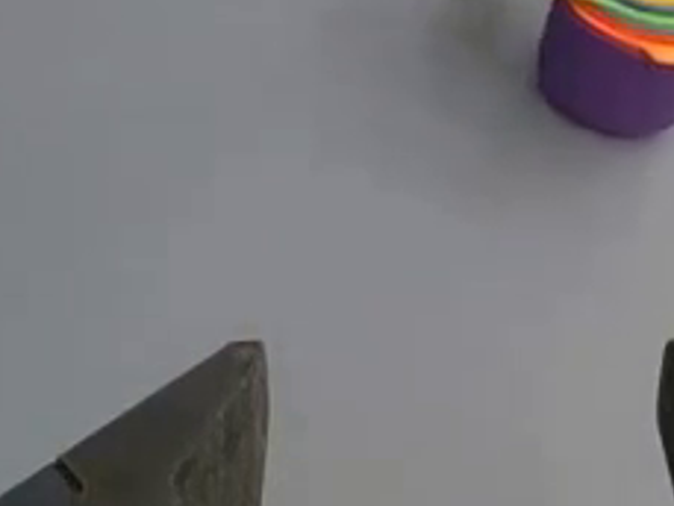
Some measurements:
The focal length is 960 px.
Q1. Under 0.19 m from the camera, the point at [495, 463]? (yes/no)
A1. no

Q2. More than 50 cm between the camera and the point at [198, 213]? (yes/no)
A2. no

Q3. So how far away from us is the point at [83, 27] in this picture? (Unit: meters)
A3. about 0.439 m

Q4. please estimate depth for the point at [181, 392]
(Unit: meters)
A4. about 0.091 m

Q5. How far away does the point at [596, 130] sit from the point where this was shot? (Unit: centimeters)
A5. about 43.5 cm

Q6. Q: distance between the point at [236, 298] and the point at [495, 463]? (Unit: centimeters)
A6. about 10.8 cm

